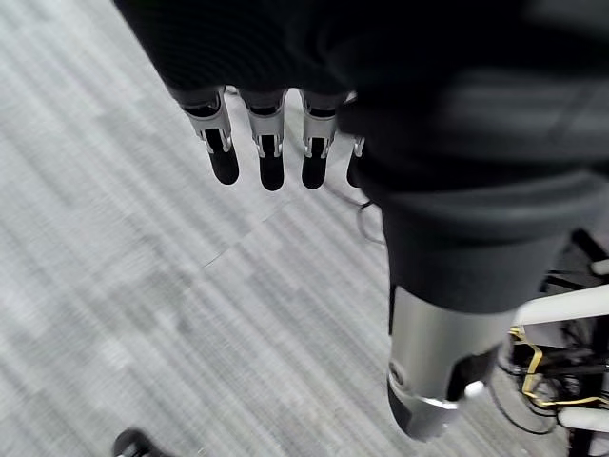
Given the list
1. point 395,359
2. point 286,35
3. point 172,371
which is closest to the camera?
point 286,35

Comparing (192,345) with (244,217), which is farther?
(244,217)

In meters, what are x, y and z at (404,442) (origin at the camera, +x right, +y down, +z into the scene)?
(0.193, 0.407, 0.613)

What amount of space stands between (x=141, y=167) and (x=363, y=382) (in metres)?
0.662

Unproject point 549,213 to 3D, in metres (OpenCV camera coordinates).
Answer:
(0.042, -0.006, 0.053)

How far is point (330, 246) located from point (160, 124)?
49.0 centimetres

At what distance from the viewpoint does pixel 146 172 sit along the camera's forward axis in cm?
64.1

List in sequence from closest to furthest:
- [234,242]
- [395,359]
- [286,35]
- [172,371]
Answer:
[286,35], [395,359], [172,371], [234,242]

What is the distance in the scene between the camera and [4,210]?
53.5 centimetres

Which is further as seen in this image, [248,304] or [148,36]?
[248,304]

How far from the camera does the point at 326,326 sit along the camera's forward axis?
25.46 inches

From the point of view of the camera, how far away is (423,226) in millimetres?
61

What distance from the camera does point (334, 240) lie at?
733 mm

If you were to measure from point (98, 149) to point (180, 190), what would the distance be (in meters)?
0.184

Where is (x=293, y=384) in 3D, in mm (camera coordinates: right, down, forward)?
(-34, 273, 583)

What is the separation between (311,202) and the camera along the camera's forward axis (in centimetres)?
75.2

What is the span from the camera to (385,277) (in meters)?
0.743

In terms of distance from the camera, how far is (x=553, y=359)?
79.8 cm

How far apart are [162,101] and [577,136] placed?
33.25 inches

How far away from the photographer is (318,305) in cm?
65.7

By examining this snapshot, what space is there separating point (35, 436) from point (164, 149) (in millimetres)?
561

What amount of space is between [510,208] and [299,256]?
637 mm

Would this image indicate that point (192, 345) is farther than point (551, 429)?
No
